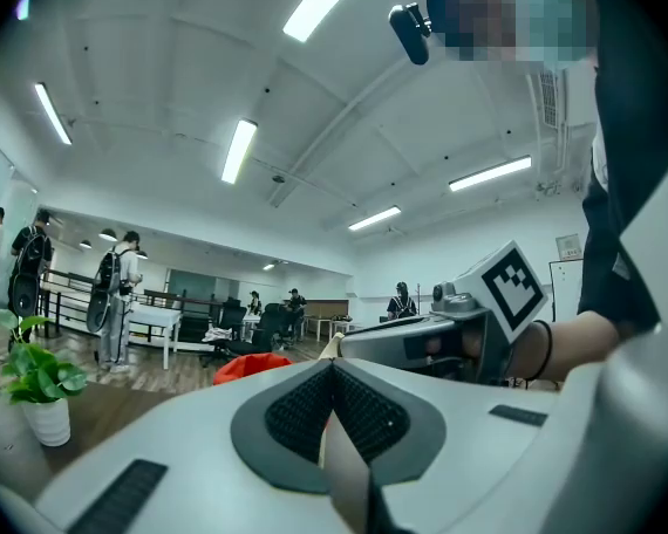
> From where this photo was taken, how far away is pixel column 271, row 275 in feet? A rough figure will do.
about 18 feet
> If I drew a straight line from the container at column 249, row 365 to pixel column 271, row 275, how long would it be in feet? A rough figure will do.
about 18 feet
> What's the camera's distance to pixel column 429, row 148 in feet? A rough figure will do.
about 7 feet
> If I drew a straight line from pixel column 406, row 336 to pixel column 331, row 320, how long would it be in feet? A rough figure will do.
about 16 feet
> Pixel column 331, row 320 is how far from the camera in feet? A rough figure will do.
about 16 feet
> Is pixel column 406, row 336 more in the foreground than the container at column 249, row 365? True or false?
true
